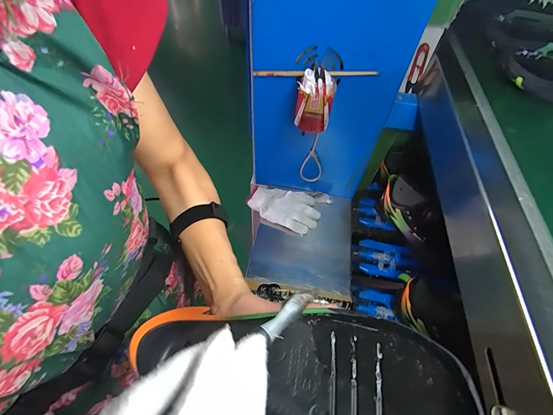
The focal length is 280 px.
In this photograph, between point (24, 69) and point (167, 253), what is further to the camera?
point (167, 253)

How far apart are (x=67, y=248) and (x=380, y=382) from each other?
23.4 centimetres

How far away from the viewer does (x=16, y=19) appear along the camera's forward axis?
146 millimetres

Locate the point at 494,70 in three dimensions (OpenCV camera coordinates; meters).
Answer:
(0.356, -0.224, 0.464)

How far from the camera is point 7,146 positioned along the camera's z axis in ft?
0.50

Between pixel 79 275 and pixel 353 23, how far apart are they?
746mm

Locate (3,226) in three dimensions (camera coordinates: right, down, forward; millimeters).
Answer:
(-149, 10, 156)

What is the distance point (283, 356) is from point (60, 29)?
0.27 metres

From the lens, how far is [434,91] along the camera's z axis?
55.1 centimetres

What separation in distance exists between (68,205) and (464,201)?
1.590 feet

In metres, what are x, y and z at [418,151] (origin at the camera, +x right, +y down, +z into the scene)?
(0.333, -0.131, 0.665)

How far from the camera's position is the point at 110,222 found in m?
0.21

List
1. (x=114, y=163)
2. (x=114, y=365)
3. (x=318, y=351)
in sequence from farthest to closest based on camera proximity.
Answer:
1. (x=114, y=365)
2. (x=318, y=351)
3. (x=114, y=163)

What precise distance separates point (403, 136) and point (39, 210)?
684 millimetres

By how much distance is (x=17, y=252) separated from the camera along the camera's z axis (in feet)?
0.53

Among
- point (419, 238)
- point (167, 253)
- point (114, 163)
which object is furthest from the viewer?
point (419, 238)

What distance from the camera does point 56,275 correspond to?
18.1 cm

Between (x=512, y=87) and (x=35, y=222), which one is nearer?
(x=35, y=222)

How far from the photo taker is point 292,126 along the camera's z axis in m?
0.68

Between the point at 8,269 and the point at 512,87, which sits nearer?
the point at 8,269

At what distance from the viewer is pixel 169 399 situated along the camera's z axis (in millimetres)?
169

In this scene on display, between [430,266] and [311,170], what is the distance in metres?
0.36

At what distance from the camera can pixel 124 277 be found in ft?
0.88
